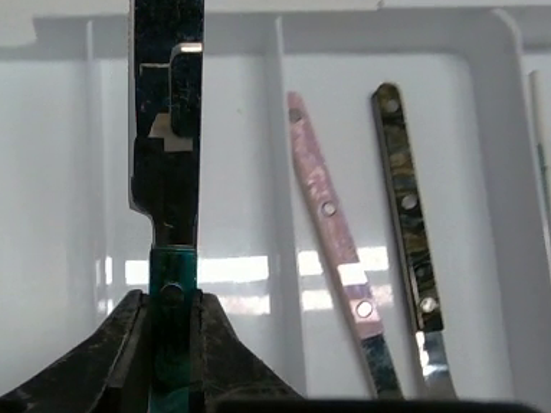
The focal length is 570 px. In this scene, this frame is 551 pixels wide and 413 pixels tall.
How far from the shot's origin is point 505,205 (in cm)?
27.3

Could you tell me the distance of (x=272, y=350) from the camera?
0.805 ft

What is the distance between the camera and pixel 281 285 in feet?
0.829

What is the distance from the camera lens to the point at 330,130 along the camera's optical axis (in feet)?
0.901

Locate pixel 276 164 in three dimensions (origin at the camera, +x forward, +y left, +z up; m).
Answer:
(0.263, 0.000, 0.019)

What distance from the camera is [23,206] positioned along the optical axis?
23.8 centimetres

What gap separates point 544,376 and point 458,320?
41mm

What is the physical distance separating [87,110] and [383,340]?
0.551ft

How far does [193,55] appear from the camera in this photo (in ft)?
0.389

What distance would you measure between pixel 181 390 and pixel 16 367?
132 mm

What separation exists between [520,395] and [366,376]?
2.79 inches

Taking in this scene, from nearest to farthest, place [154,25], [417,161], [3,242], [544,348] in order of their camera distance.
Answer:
[154,25]
[3,242]
[544,348]
[417,161]

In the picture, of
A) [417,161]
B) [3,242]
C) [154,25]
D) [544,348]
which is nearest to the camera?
[154,25]

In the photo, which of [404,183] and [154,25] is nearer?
[154,25]

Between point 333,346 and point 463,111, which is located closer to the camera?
point 333,346

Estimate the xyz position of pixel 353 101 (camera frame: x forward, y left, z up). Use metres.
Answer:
(0.280, -0.036, 0.049)

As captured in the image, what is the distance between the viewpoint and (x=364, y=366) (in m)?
0.252

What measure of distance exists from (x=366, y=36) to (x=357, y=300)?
0.123 m

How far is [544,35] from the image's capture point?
299mm

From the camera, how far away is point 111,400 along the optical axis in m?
0.077

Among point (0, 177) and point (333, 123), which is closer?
point (0, 177)

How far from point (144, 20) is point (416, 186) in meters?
0.178

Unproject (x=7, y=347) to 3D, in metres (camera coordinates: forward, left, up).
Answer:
(0.223, 0.113, -0.060)
